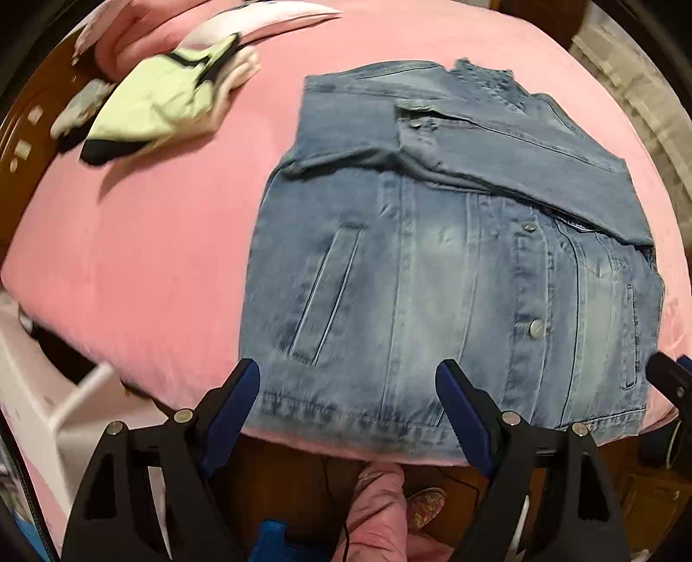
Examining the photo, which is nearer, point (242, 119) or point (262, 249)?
point (262, 249)

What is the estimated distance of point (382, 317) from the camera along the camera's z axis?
0.219 m

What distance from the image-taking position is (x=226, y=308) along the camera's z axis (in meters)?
0.258

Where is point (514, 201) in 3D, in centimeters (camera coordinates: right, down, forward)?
(18.8, -10.1, 23.3)

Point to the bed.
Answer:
[129, 269]

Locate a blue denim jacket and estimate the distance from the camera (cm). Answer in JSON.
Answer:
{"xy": [455, 277], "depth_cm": 21.9}

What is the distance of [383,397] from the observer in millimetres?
201

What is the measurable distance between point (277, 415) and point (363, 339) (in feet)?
0.329

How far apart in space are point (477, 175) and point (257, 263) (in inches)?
9.84

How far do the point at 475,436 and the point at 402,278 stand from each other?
0.168 metres

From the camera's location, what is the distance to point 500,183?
235mm

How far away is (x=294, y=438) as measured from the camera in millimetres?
204

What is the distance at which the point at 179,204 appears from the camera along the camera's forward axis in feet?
1.016

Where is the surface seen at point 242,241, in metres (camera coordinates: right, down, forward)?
(-0.111, -0.058, 0.278)

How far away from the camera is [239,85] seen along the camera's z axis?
0.394 m

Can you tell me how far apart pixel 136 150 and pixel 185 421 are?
0.488 metres

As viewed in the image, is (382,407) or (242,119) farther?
(242,119)

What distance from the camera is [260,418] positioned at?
210 millimetres
